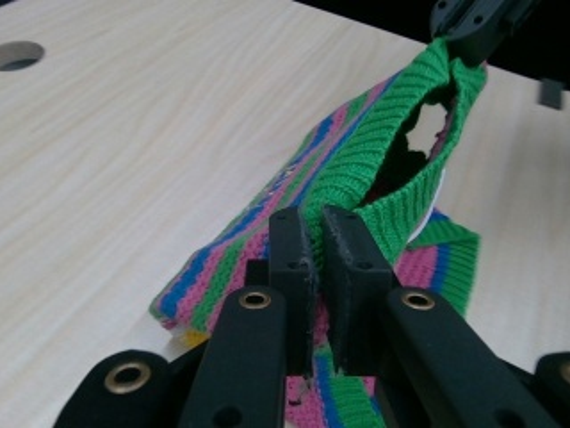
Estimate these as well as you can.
> How far does the surface at (337, 65) lie from the point of view of this shot?
A: 20.2 cm
B: 36.4 cm
B
> Looking at this photo, is the surface at (317, 398) farther from the camera than the surface at (499, 131)?
A: Yes
B: No
B
> What's the camera's distance to the surface at (252, 56)?
A: 69.1 cm
B: 9.9 cm
C: 36.1 cm
D: 18.9 cm
C
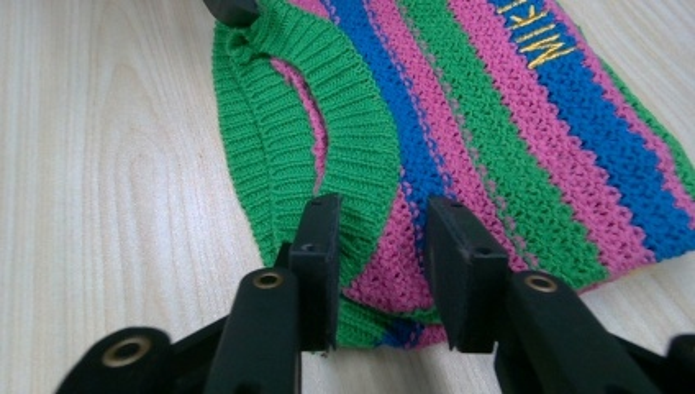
> How far does the surface at (487, 110) lie from the point of view of this shot?
A: 11.8 cm
B: 6.0 cm
A
> Looking at this photo, is the surface at (507, 215) farther from the camera than the surface at (82, 166)?
A: Yes
B: No
B
> What's the camera's distance to the surface at (363, 337)?
A: 4.8 cm
B: 8.8 cm
B
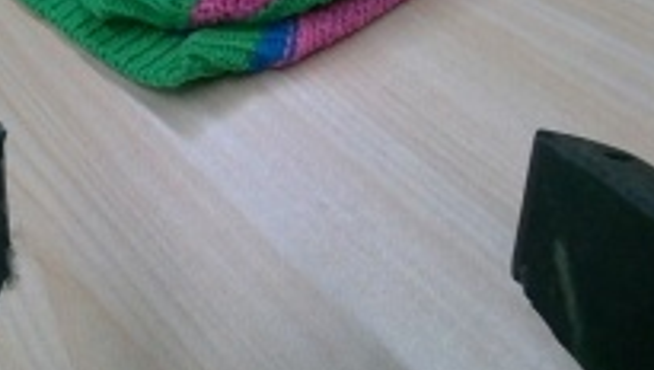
> How far does the surface at (358, 192) lie from the point of view of this shot?
A: 15.4 cm
B: 9.0 cm
C: 26.4 cm
D: 45.0 cm
A
> Looking at this photo, is the surface at (215, 224) farther from the camera than the surface at (649, 263)?
A: No
B: Yes
B
> What's the camera's distance to the surface at (409, 320)?
A: 8.9 cm
B: 14.0 cm
C: 5.7 cm
B
